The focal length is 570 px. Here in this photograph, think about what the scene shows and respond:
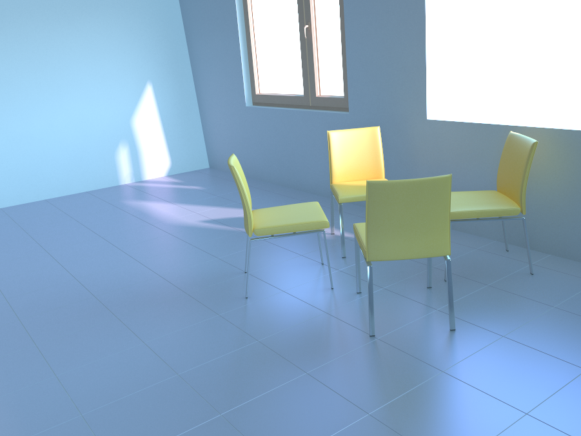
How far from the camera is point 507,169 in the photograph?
10.1 ft

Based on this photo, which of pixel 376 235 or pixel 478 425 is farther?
pixel 376 235

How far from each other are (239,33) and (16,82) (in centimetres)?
209

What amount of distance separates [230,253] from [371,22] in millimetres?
1843

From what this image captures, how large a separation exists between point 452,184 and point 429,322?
1347mm

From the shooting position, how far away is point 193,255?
12.0ft

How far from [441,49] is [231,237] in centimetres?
186

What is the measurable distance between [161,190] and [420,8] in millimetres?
3014

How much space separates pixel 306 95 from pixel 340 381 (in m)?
3.05

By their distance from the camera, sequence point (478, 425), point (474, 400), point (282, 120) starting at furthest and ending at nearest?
point (282, 120)
point (474, 400)
point (478, 425)

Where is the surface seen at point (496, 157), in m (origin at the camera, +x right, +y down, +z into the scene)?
(1.21, -0.35, 3.35)

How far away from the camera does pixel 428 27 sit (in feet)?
11.7

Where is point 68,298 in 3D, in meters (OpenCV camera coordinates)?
(-1.22, 0.45, 3.16)

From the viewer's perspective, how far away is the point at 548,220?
125 inches

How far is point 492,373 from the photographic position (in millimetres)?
2160

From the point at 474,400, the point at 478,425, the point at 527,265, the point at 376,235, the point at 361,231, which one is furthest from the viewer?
the point at 527,265

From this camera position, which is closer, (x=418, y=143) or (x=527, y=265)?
(x=527, y=265)

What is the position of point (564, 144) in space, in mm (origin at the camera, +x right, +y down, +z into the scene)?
(1443, -389, 2996)

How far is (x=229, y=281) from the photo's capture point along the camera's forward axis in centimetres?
322

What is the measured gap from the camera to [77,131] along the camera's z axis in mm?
5553

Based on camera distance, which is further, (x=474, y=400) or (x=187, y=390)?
(x=187, y=390)

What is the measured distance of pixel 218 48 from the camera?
562 cm

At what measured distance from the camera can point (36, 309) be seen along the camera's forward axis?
10.0ft
